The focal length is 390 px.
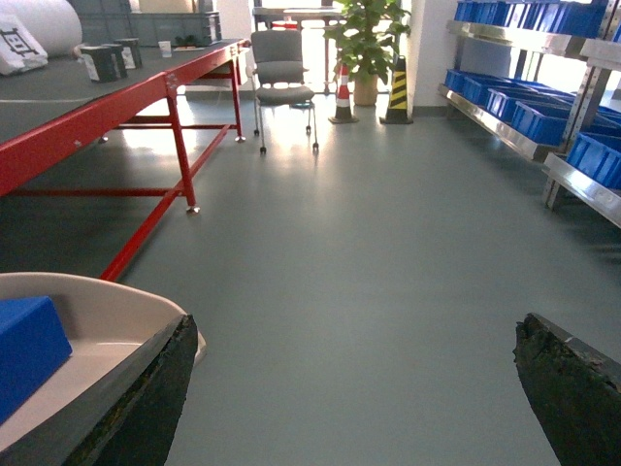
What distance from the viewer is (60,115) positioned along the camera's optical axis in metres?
1.244

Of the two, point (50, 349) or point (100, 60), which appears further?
point (100, 60)

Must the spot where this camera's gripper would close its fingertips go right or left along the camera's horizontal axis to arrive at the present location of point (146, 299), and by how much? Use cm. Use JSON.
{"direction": "left", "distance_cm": 12.6}

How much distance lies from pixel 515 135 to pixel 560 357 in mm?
2791

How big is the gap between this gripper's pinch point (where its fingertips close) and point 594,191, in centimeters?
214.0

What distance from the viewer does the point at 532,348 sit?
0.295ft

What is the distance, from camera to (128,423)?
7.0 centimetres

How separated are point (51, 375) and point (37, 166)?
3.374ft

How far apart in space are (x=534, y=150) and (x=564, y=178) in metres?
0.338

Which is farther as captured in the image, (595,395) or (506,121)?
(506,121)

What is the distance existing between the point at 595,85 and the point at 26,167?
8.085 ft

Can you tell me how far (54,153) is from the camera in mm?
1106

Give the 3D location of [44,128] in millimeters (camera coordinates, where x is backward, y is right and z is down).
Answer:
(-1077, -760, -316)

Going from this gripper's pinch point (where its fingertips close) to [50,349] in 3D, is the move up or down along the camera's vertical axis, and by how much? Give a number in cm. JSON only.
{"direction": "down", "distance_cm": 4.5}

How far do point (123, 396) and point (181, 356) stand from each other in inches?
0.77

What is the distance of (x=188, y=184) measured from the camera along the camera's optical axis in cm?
224.1

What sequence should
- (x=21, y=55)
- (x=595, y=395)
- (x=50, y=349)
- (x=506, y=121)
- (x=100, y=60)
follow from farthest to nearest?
(x=506, y=121)
(x=21, y=55)
(x=100, y=60)
(x=50, y=349)
(x=595, y=395)

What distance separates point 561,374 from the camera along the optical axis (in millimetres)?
80

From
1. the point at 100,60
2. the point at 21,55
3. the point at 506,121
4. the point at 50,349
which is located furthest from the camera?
the point at 506,121

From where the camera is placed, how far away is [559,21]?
206.9 centimetres

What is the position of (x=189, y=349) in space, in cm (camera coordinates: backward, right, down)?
(-9.4, -3.1, 2.6)

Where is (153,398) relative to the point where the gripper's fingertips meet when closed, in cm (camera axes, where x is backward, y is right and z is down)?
(2.3, -4.2, 0.9)

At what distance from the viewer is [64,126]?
1.151 metres

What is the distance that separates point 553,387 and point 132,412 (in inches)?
3.35

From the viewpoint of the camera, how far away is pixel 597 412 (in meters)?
0.072

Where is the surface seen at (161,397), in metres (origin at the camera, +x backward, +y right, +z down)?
(-0.081, -0.033, 0.033)

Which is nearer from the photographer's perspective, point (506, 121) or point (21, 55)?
point (21, 55)
